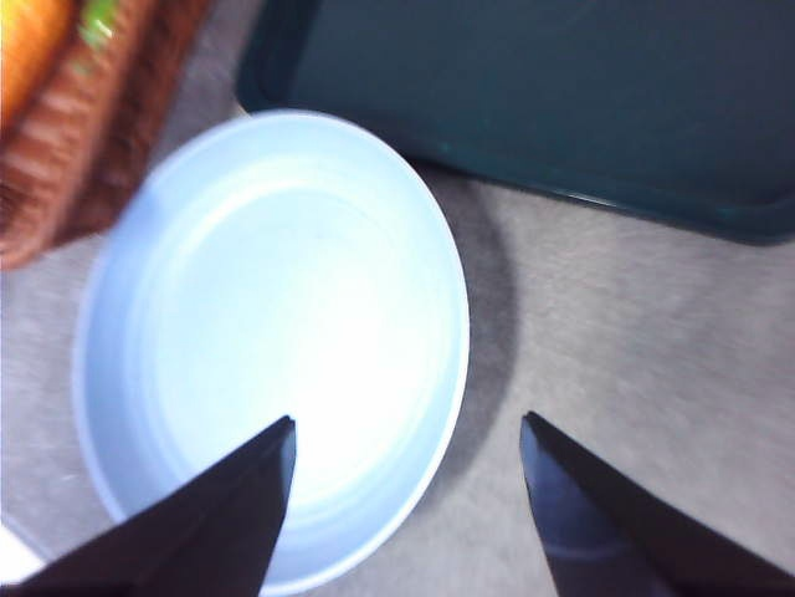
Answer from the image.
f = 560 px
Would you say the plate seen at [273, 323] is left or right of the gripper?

Should be left.

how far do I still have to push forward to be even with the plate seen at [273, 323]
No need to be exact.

Roughly 14 centimeters ahead of the tips.

